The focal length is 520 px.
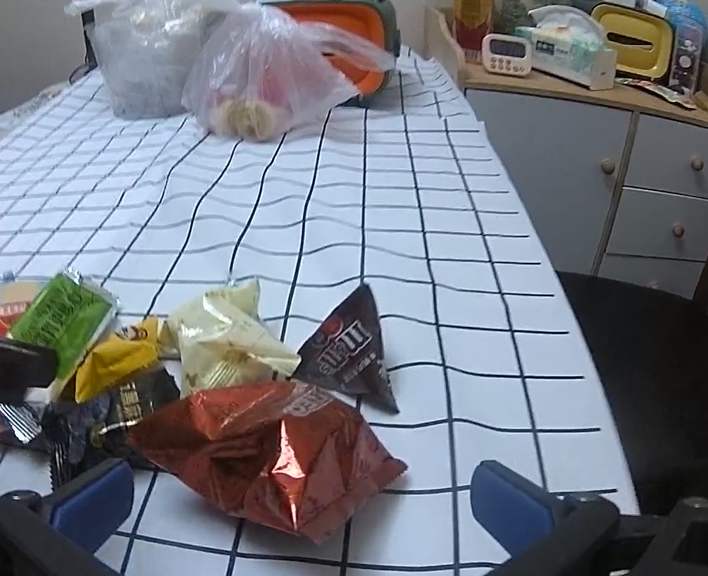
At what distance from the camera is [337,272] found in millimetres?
357

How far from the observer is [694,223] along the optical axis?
82.2 centimetres

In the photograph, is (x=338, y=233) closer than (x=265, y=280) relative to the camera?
No

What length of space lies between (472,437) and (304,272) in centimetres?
17.0

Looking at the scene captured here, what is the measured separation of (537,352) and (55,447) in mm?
269

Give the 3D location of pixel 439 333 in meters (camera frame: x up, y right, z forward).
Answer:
(-0.027, 0.051, 0.309)

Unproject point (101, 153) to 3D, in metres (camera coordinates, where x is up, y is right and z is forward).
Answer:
(0.171, -0.303, 0.573)

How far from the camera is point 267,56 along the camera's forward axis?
1.715ft

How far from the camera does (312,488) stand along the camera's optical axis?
17.1cm

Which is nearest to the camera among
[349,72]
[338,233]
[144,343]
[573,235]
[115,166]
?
[144,343]

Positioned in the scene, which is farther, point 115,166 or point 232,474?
point 115,166

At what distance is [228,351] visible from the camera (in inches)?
9.73

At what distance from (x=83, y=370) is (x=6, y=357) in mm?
106

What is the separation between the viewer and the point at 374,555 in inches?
7.81

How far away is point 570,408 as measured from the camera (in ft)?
0.87

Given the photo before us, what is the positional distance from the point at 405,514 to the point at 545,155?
2.308 ft

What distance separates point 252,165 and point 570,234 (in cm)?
59.9

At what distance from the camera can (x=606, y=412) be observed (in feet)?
0.86

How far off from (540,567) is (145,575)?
185 millimetres

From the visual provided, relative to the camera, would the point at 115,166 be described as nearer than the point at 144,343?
No

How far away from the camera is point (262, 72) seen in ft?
1.75

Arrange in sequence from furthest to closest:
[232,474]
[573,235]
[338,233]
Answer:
[573,235] → [338,233] → [232,474]

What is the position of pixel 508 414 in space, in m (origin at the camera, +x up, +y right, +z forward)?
(-0.064, 0.082, 0.261)
